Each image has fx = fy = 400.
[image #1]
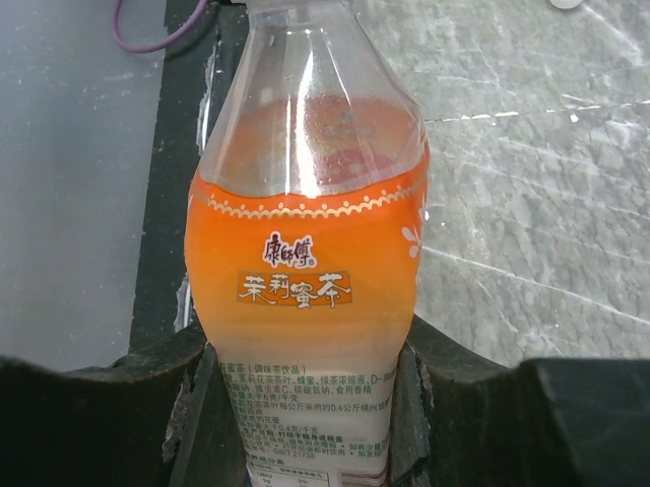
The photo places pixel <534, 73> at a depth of 33.4 cm.
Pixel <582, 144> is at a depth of 31.2 cm.
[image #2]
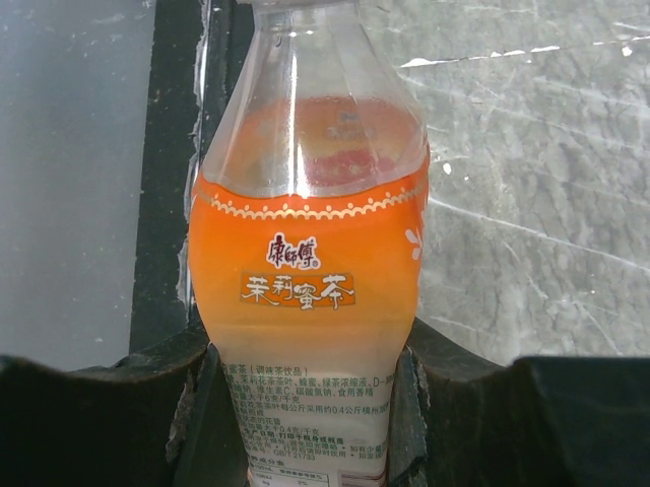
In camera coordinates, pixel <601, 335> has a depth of 24.8 cm.
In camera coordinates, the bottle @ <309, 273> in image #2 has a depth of 7.9 cm.
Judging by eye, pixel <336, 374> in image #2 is 8.2 cm from the camera.
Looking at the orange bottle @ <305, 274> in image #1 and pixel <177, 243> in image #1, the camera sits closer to the orange bottle @ <305, 274> in image #1.
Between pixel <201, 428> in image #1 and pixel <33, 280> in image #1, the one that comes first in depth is pixel <201, 428> in image #1.
